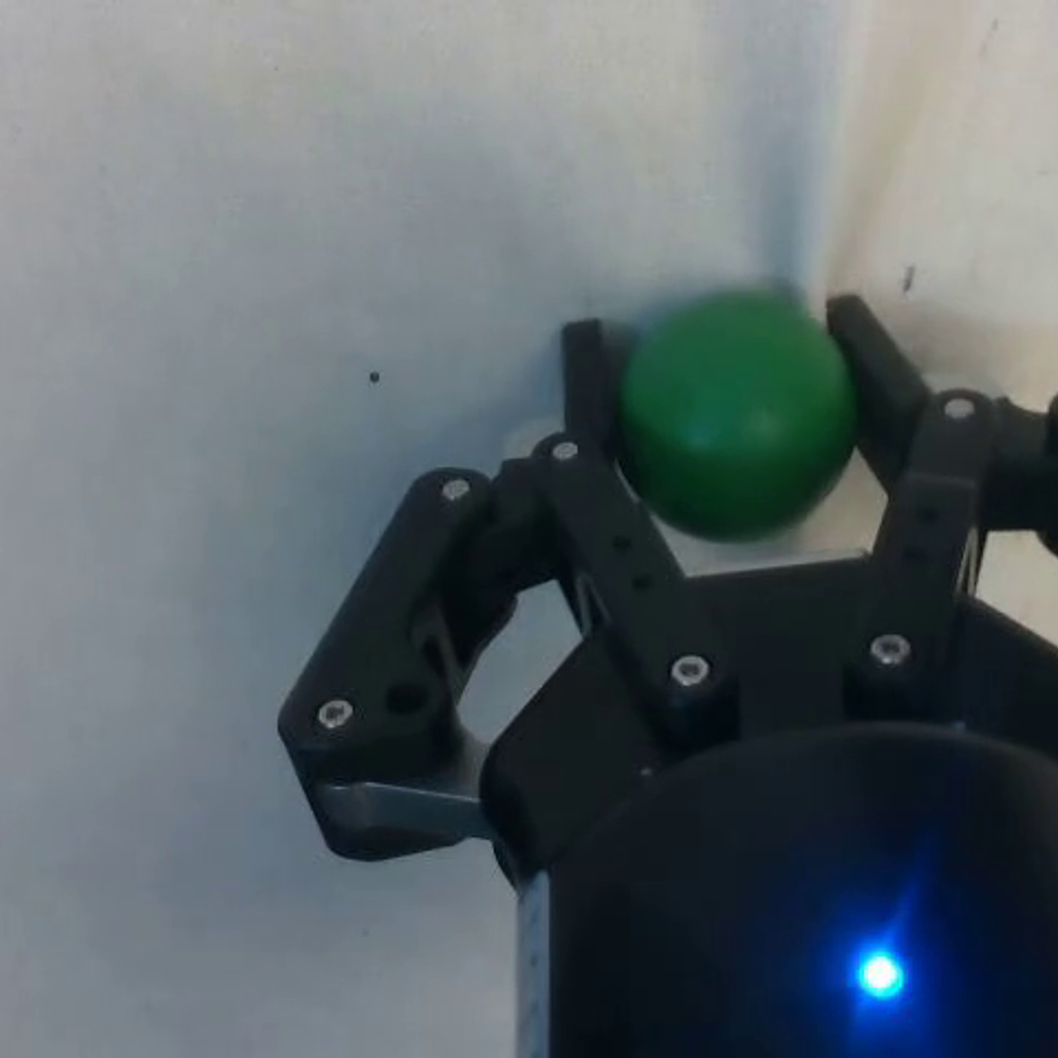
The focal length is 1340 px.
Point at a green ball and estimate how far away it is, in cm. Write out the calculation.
Location: (737, 413)
Edges: (740, 289), (740, 541)
Size in the image = 541 − 289 = 252 px
True size ≈ 4.5 cm
Distance = focal length × true size ÷ size in the image = 1340 × 4.5 ÷ 252 = 23.9 cm
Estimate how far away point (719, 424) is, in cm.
22.8
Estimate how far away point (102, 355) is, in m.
0.264
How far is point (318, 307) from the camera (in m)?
0.255
